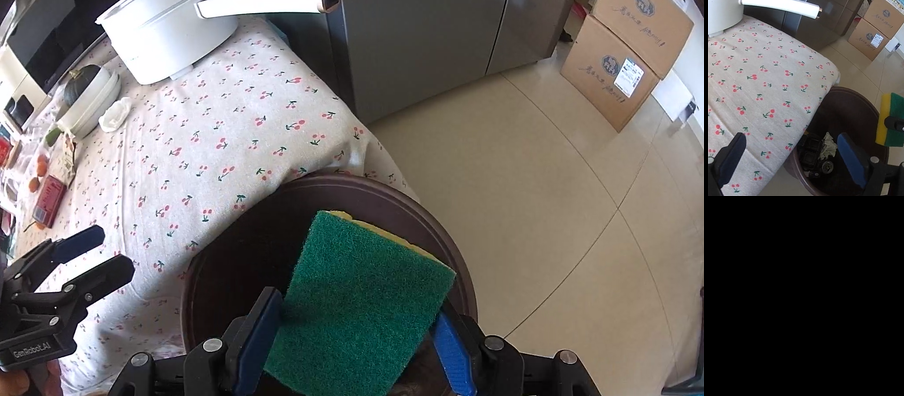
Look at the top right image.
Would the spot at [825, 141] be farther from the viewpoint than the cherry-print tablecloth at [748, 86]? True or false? true
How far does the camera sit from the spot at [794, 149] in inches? 7.2
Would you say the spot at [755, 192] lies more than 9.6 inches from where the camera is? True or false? false
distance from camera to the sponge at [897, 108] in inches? 6.8
